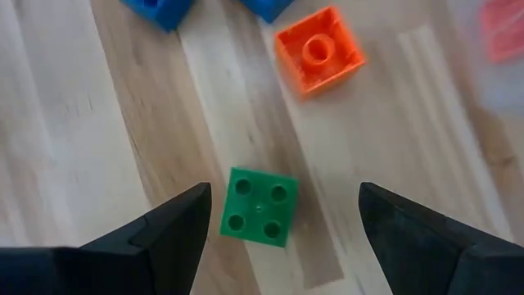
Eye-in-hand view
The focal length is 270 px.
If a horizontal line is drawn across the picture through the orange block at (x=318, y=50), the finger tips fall below it.
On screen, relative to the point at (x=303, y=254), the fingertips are higher.
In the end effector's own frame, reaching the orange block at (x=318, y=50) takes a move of 1.6 cm right, 5.7 cm up and 4.0 cm forward.
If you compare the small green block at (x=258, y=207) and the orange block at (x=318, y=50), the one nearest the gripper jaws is the small green block.
